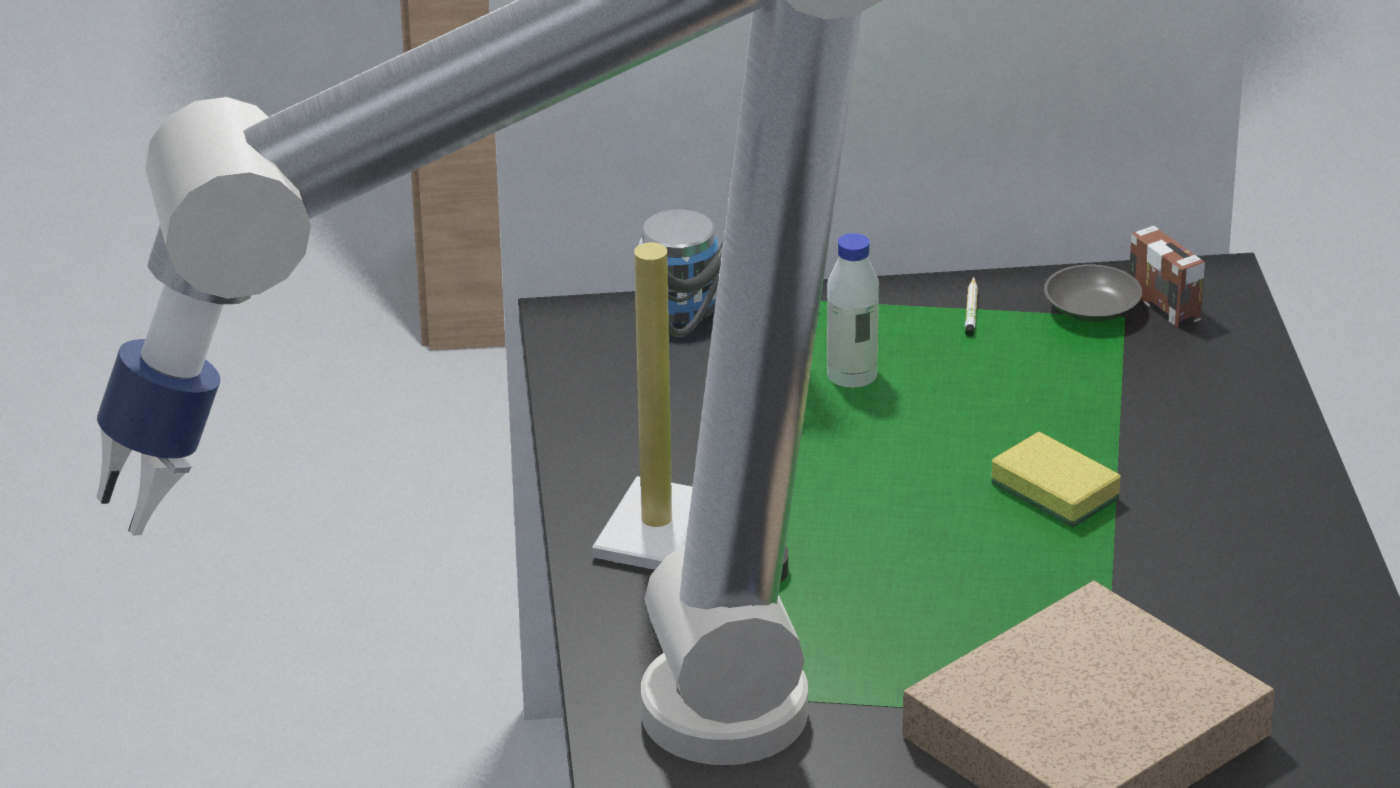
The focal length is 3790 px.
| depth to the bottle seen at (852,315) | 3.6 metres |
| camera depth of the sponge seen at (1055,479) | 3.5 metres |
| point (149,133) distance from lens | 5.4 metres |
| the box seen at (1088,703) depth value | 3.2 metres |
| depth to point (1236,602) | 3.4 metres |
| camera-to-pencil seen at (971,309) distance | 3.8 metres |
